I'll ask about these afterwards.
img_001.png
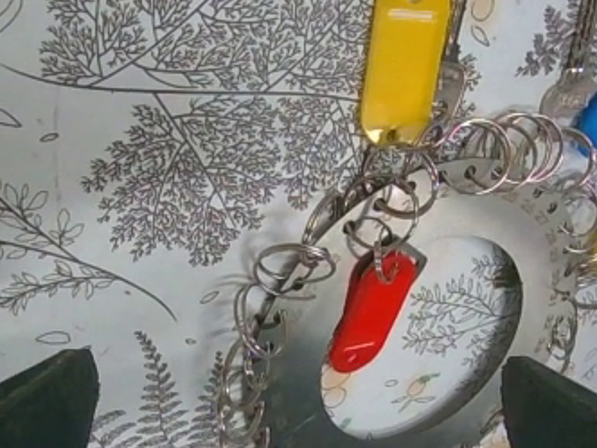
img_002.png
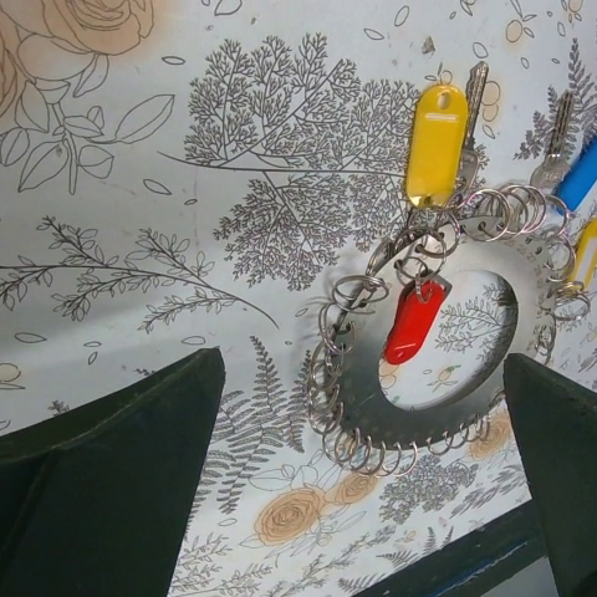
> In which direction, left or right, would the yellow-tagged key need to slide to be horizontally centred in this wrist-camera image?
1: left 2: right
1
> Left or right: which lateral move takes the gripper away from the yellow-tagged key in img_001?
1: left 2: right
1
